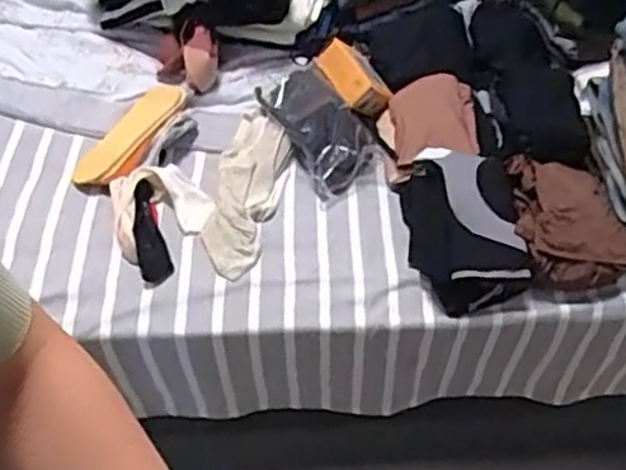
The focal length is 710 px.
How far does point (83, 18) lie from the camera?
1211 mm

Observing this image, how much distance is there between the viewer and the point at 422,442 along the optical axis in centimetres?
115.6

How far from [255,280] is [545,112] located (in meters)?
0.520

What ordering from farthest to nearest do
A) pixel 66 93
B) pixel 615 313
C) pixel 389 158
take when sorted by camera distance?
pixel 66 93 > pixel 389 158 > pixel 615 313

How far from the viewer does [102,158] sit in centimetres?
101.9

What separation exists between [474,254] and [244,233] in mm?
298

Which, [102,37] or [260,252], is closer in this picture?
[260,252]

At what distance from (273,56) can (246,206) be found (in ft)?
1.132

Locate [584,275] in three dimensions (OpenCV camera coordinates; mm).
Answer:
(346, 51, 892)

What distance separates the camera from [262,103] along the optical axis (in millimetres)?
1083

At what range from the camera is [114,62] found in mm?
1160

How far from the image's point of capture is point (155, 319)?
889 mm

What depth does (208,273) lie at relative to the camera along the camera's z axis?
916 mm

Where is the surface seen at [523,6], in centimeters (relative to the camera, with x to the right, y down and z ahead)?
(35.6, -38.5, 118.9)

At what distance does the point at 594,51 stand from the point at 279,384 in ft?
2.264

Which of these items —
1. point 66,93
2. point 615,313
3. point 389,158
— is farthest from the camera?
point 66,93

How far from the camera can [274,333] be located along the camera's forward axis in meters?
0.880

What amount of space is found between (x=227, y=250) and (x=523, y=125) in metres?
0.491

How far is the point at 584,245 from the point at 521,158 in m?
0.144

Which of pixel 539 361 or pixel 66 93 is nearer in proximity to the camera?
pixel 539 361

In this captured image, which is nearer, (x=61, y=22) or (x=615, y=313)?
(x=615, y=313)

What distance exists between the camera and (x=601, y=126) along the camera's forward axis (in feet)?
3.335

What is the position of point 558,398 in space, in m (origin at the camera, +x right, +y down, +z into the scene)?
(0.357, 0.238, 1.021)
